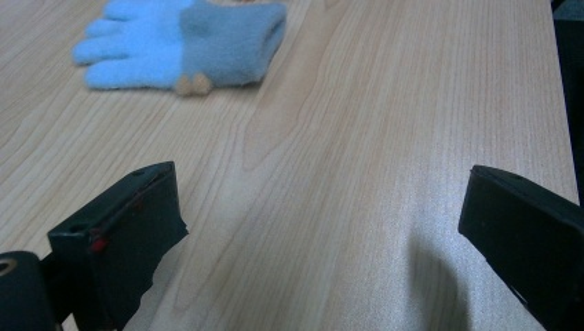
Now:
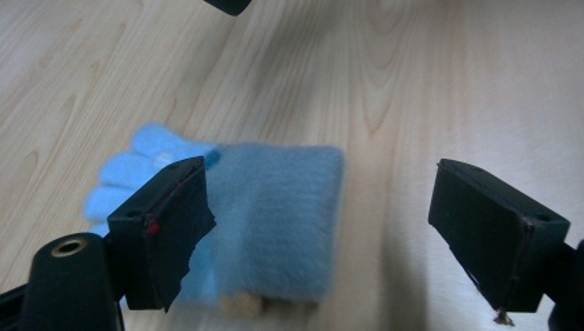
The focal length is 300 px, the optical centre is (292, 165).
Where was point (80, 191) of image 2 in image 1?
[78, 25]
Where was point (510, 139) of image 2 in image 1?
[427, 22]
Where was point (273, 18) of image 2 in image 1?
out of view
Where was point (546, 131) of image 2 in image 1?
[454, 20]
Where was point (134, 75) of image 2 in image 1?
out of view
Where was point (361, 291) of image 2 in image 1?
[288, 93]
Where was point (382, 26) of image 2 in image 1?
out of view
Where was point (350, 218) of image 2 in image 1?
[293, 54]
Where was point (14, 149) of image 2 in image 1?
out of view
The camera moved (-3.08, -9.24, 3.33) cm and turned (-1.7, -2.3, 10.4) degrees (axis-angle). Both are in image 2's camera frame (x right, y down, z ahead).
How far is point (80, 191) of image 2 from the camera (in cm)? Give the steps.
In image 1: (78, 25)
Lens distortion: small
Corrected for the turn = (78, 25) rotated by (1.7, 2.3, -10.4) degrees = (71, 58)
Parallax in y = 58 - 191 = -133 px
Pixels from centre = 58 - 165 = -107 px
Depth = (focal length * move down - pixels from centre * move ahead) / parallax = (300 * (-9.24) - (-107) * 3.33) / (-133) = (-2772 - (-356.31)) / (-133) = -2415.69 / (-133) = 18.2 cm
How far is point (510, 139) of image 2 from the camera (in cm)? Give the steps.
In image 1: (427, 22)
Lens distortion: small
Corrected for the turn = (427, 22) rotated by (1.7, 2.3, -10.4) degrees = (414, -16)
Parallax in y = -16 - 139 = -155 px
Pixels from centre = -16 - 165 = -181 px
Depth = (focal length * move down - pixels from centre * move ahead) / parallax = (300 * (-9.24) - (-181) * 3.33) / (-155) = (-2772 - (-602.73)) / (-155) = -2169.27 / (-155) = 14.0 cm
